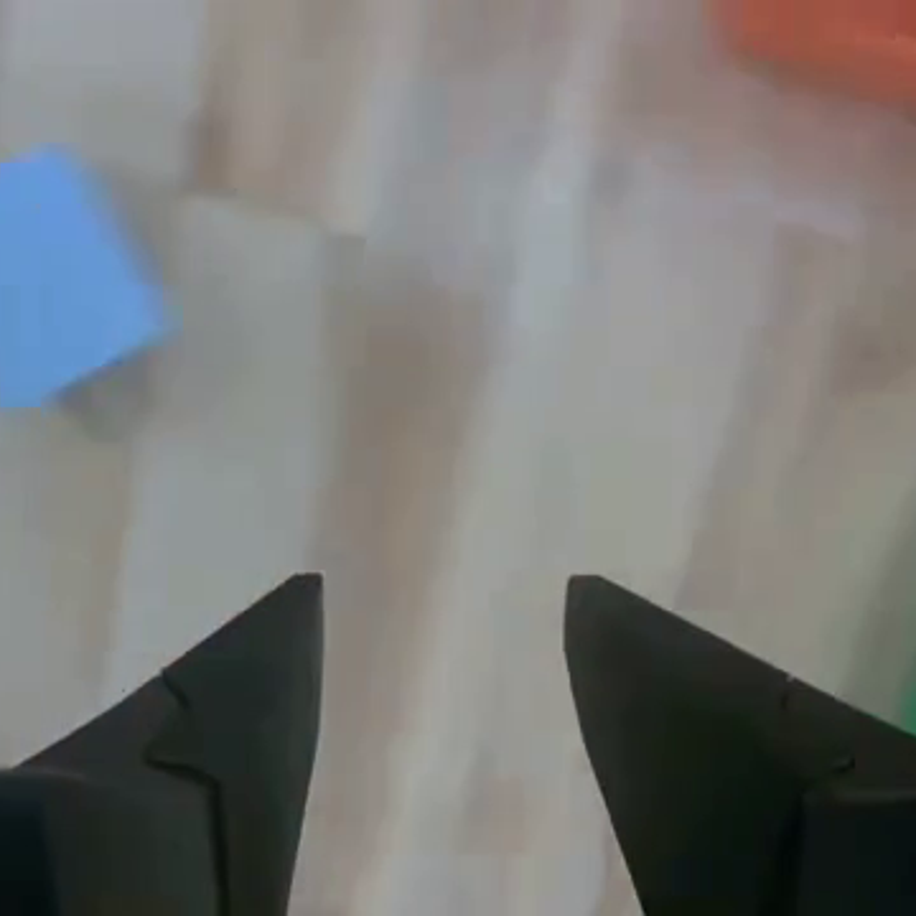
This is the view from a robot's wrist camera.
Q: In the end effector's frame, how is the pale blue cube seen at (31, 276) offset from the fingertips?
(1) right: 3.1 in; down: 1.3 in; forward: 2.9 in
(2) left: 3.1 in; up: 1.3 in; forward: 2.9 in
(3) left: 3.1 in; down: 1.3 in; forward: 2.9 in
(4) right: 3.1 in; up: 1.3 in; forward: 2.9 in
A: 2
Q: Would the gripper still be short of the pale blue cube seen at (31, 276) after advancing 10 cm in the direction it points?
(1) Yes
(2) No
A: 2
